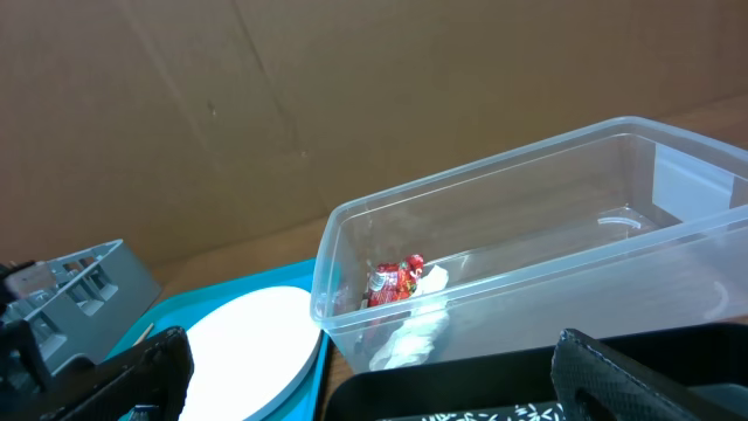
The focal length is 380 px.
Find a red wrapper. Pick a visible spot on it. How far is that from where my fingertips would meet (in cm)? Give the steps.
Where the fingertips would meet: at (370, 348), depth ~ 9.5 cm
Red wrapper: at (393, 280), depth ~ 39.3 cm
Forward = object depth - fingertip depth = 39.3 - 9.5 = 29.8 cm
Right of the fingertips ~ 2.3 cm
Down from the fingertips ~ 3.9 cm
Total distance = sqrt(forward**2 + right**2 + down**2) = sqrt(29.8**2 + 2.3**2 + 3.9**2) = 30.1 cm
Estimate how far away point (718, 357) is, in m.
0.227
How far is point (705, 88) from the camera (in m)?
0.552
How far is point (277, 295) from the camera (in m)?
0.454
